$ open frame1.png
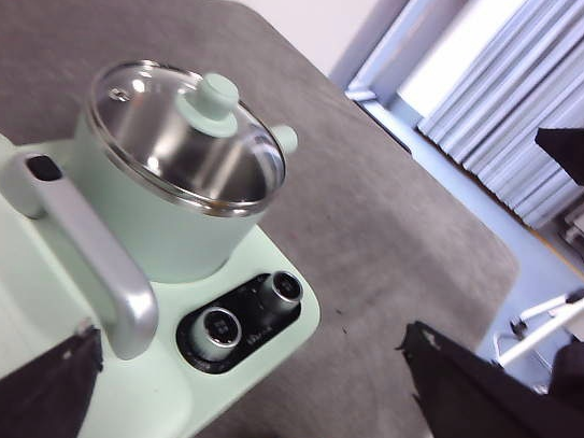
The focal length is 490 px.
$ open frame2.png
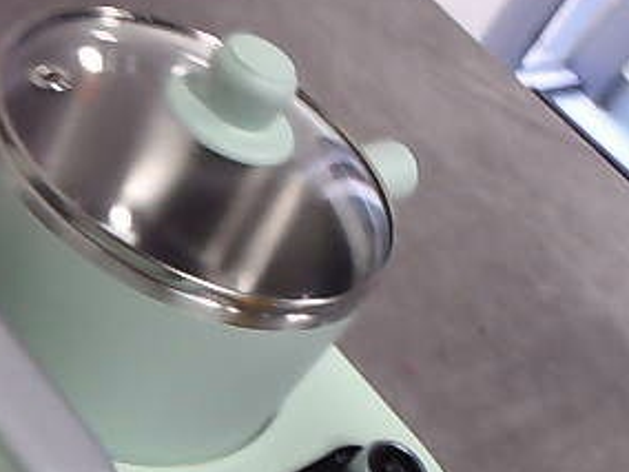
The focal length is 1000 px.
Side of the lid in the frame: left.
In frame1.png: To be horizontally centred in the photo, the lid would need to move right.
